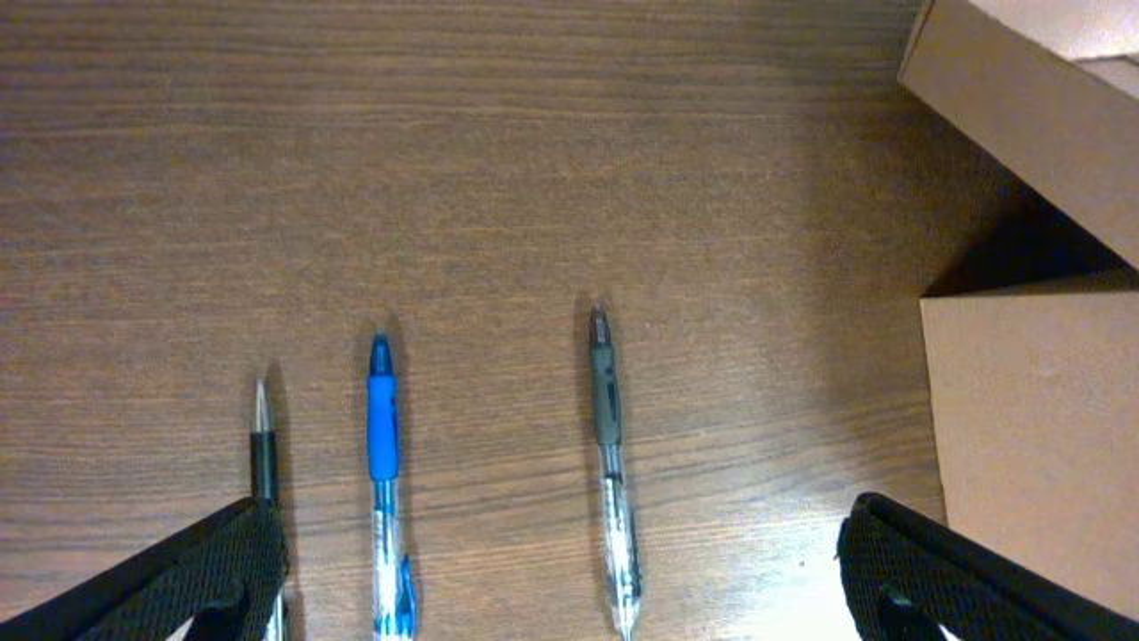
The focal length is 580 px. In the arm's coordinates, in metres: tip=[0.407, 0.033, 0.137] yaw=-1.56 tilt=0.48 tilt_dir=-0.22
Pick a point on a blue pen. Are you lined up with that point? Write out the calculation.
Blue pen: at (394, 590)
Where the gripper would land: (528, 405)
Offset right in the picture ≈ -0.053 m
Offset up in the picture ≈ -0.072 m
Picture right, in the arm's axes = (cos(yaw), sin(yaw)) = (cos(-1.56), sin(-1.56)) = (0.011, -1.000)
Picture up, in the arm's axes = (-sin(yaw), cos(yaw)) = (1.000, 0.011)
Move = offset right · picture right + offset up · picture up = -0.053 · (0.011, -1.000) + (-0.072) · (1.000, 0.011) = (-0.073, 0.052) m
Goal = tip + move = (0.407, 0.033) + (-0.073, 0.052) = (0.334, 0.085) m
Distance to move = √((-0.073)² + 0.052²) = 0.090 m
Lined up (within 0.02 m)? 0.090 ≥ 0.02, so no
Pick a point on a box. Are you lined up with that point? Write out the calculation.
Box: at (1022, 64)
Where the gripper would land: (528, 405)
Offset right in the picture ≈ 0.170 m
Offset up in the picture ≈ 0.127 m
Picture right, in the arm's axes = (cos(yaw), sin(yaw)) = (cos(-1.56), sin(-1.56)) = (0.011, -1.000)
Picture up, in the arm's axes = (-sin(yaw), cos(yaw)) = (1.000, 0.011)
Move = offset right · picture right + offset up · picture up = 0.170 · (0.011, -1.000) + 0.127 · (1.000, 0.011) = (0.129, -0.169) m
Goal = tip + move = (0.407, 0.033) + (0.129, -0.169) = (0.536, -0.136) m
Distance to move = √(0.129² + (-0.169)²) = 0.213 m
Lined up (within 0.02 m)? 0.213 ≥ 0.02, so no
